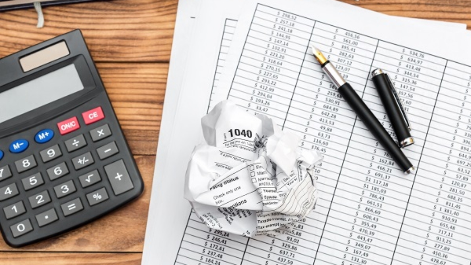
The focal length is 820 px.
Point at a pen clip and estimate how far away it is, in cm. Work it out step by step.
Pixel: (398, 102)
Edge pixels: (385, 73), (411, 129)
Apparent span = sqrt((411 - 385)**2 + (129 - 73)**2) = 62 px
Real span ~ 4.7 cm
Depth = focal length * real span / apparent span = 820 * 4.7 / 62 = 62.2 cm
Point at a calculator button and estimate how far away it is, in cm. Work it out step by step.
Pixel: (119, 177)
Edge pixels: (113, 162), (125, 192)
Apparent span = sqrt((125 - 113)**2 + (192 - 162)**2) = 32 px
Real span ~ 2.3 cm
Depth = focal length * real span / apparent span = 820 * 2.3 / 32 = 58.9 cm
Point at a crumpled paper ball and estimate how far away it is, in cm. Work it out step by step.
Pixel: (249, 174)
Edge pixels: (201, 125), (304, 216)
Apparent span = sqrt((304 - 201)**2 + (216 - 125)**2) = 137 px
Real span ~ 9.6 cm
Depth = focal length * real span / apparent span = 820 * 9.6 / 137 = 57.5 cm
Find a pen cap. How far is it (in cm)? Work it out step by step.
Pixel: (392, 107)
Edge pixels: (376, 70), (407, 145)
Apparent span = sqrt((407 - 376)**2 + (145 - 70)**2) = 81 px
Real span ~ 6.2 cm
Depth = focal length * real span / apparent span = 820 * 6.2 / 81 = 62.8 cm
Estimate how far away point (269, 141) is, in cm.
57.2
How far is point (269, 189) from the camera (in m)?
0.56
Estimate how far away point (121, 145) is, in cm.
61.4
